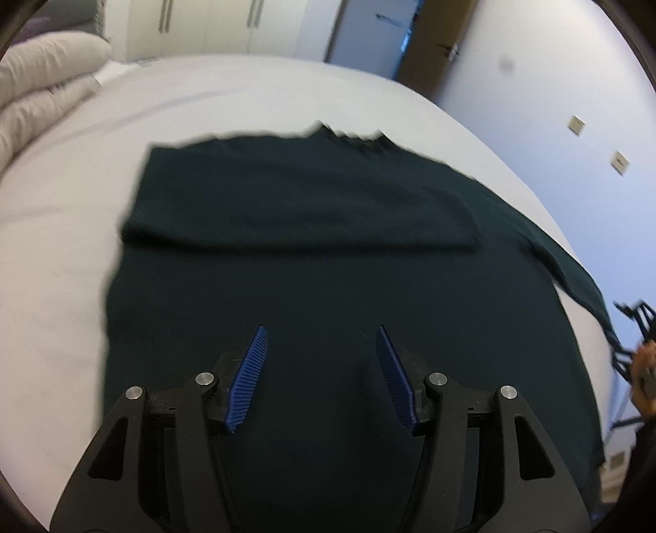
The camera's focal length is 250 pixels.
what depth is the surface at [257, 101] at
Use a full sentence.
The distance between the camera and the surface at [257, 101] comes out to 46.9 cm.
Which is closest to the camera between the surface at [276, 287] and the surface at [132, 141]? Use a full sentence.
The surface at [276, 287] and the surface at [132, 141] differ in depth, and the closer of them is the surface at [276, 287].
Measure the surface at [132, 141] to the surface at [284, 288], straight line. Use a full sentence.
The actual distance between the surface at [132, 141] and the surface at [284, 288] is close to 37.3 cm.
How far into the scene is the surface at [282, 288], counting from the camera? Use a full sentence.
The surface at [282, 288] appears at a camera distance of 19.7 cm.
